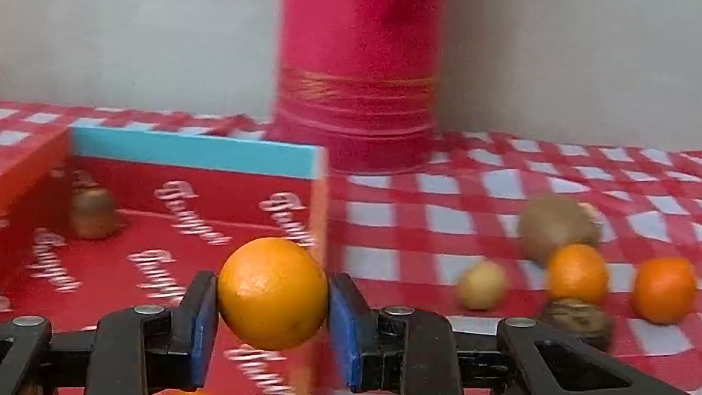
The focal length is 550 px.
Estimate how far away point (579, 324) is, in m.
0.216
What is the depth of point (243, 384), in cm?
21.6
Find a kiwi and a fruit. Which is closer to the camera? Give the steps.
Kiwi: at (554, 221), depth ≈ 29.6 cm
Fruit: at (272, 288), depth ≈ 13.1 cm
Depths: 13.1 < 29.6
Closer: fruit
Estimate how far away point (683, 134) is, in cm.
52.5
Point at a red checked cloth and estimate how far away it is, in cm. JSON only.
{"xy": [403, 235], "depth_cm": 34.6}
